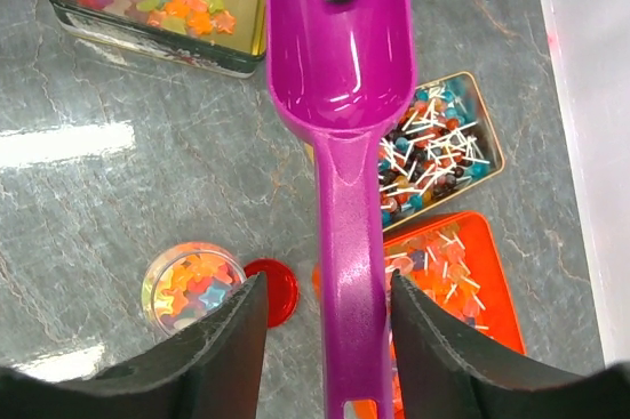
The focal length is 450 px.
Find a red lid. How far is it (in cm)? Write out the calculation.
Position in the image: (282, 282)
Opposite edges: (263, 259), (289, 316)
Size in pixels = sqrt((289 - 263)**2 + (316 - 259)**2) = 63 px
Actual size ~ 6.0 cm
Distance from the camera = focal length * actual size / size in pixels = 450 * 6.0 / 63 = 42.9 cm
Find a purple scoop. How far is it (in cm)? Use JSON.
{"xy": [341, 65], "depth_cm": 19.5}
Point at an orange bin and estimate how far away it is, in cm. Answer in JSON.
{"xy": [495, 320], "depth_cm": 50.2}
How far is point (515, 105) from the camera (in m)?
0.562
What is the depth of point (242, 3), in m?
0.432
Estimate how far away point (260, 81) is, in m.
0.436
